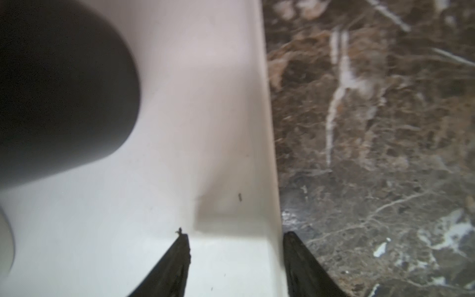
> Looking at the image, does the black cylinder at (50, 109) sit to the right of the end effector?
No.
